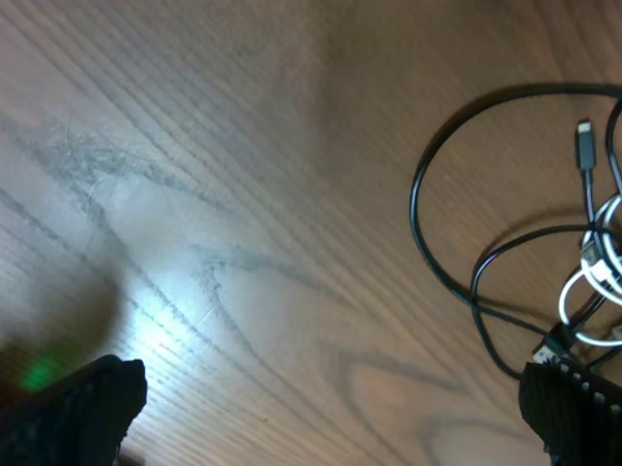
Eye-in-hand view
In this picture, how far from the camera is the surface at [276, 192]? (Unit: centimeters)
24.5 cm or so.

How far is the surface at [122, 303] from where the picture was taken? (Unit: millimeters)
261 mm.

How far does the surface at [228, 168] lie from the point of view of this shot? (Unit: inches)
Its depth is about 9.4 in.

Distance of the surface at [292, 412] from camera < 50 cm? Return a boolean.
True

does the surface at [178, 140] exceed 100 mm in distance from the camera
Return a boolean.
True

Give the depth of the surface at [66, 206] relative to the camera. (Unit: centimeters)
Around 23.9 cm.

